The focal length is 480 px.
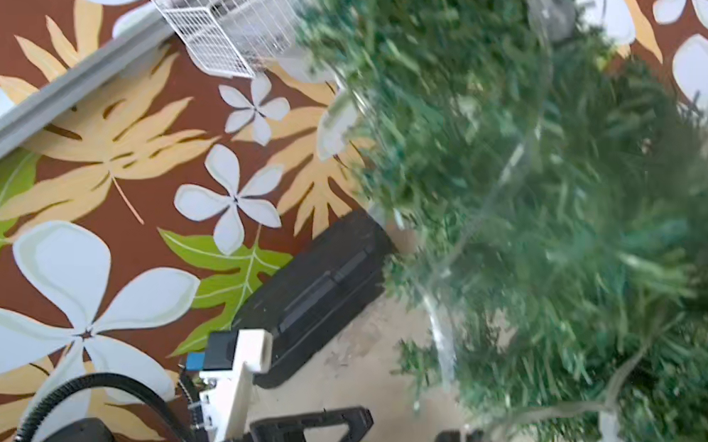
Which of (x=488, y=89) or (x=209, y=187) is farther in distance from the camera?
(x=209, y=187)

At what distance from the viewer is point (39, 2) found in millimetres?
616

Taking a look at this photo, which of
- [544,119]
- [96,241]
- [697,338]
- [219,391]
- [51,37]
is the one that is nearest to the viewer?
[544,119]

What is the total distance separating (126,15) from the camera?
656 mm

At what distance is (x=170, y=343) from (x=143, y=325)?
0.044 meters

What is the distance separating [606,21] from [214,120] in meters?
0.540

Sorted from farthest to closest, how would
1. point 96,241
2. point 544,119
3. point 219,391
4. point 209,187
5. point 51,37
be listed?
point 209,187
point 96,241
point 51,37
point 219,391
point 544,119

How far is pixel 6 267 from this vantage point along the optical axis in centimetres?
64.4

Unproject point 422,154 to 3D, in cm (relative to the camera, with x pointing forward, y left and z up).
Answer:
(14.7, -2.2, 2.0)

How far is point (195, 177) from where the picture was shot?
72.5 centimetres

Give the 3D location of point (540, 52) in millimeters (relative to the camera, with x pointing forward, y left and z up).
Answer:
(139, -58, 49)

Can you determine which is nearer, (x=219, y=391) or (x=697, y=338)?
(x=697, y=338)

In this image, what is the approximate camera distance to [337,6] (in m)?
0.136

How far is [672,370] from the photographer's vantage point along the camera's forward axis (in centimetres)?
15.6

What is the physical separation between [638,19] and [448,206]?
0.493 metres

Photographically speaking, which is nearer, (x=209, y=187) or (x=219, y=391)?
(x=219, y=391)

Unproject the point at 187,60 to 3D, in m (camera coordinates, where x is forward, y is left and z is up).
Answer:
(0.696, 0.215, 0.204)

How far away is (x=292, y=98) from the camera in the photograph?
2.542 feet

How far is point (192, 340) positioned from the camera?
0.757m

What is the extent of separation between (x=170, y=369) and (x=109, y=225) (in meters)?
0.206

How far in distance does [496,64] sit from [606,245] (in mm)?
62

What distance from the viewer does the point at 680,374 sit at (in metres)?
0.156

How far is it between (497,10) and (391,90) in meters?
0.043
